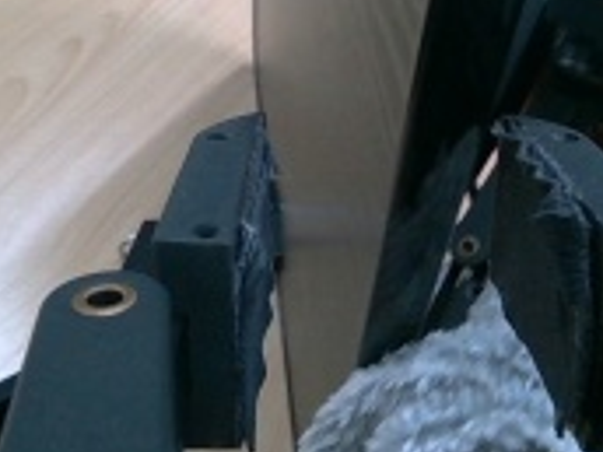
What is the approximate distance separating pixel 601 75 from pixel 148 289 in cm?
13.6

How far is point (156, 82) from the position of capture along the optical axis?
1.385 ft

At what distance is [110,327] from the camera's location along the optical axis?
0.226 ft

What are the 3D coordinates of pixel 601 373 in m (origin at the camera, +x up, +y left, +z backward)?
(-0.015, -0.031, -0.081)

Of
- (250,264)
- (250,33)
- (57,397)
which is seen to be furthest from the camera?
(250,33)

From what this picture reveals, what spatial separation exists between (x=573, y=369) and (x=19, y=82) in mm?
359

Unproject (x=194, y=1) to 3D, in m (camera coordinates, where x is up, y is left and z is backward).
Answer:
(0.145, 0.069, -0.482)

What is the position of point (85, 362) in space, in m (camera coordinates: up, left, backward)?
(-0.011, 0.018, -0.065)

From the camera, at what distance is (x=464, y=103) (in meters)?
0.10

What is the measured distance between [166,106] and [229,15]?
0.345 feet

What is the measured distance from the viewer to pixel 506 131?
0.11m

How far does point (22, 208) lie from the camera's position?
340mm

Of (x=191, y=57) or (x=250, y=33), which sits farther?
(x=250, y=33)

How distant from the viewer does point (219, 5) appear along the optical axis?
490 mm

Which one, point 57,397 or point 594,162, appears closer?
point 57,397

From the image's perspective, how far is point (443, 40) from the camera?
9.2cm

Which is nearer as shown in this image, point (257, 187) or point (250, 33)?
point (257, 187)

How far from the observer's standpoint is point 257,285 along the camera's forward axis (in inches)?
3.40

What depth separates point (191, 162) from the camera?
0.10 m

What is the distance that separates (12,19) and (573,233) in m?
0.40

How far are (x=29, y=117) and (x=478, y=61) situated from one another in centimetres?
32.0

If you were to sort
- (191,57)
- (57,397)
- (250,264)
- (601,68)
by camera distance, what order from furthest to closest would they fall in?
(191,57) → (601,68) → (250,264) → (57,397)

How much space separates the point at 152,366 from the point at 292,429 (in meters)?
0.27
